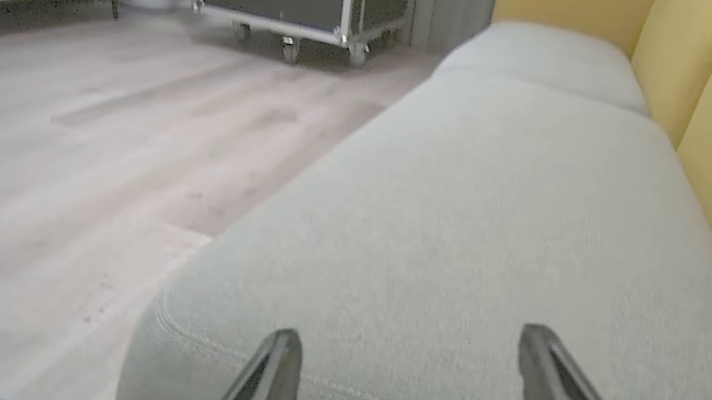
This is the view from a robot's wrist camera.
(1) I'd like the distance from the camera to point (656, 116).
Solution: Approximately 1.33 meters.
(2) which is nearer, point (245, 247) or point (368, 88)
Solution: Point (245, 247) sits closer.
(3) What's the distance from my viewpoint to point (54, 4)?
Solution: About 2.89 meters.
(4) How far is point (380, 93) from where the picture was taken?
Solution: The camera is 2.33 meters from point (380, 93).
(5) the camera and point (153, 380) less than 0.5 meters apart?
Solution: Yep.
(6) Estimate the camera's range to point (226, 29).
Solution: The camera is 2.97 meters from point (226, 29).
